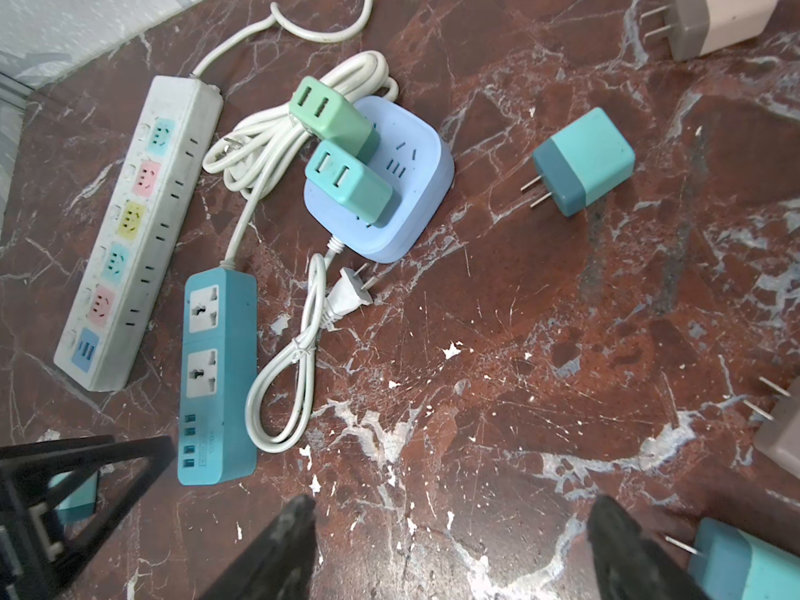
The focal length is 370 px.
If things can only be pushed rightward in the camera's view, which of the teal plug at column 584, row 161 or the blue power strip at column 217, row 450 should be pushed to widen the gap between them?
Answer:
the teal plug
In the camera image, which way should you move to go from the blue power strip toward the teal plug, right or left?
Answer:
right
Which is nearer to bumping into the top border of the picture: the teal plug or the blue power strip?
Answer:
the teal plug
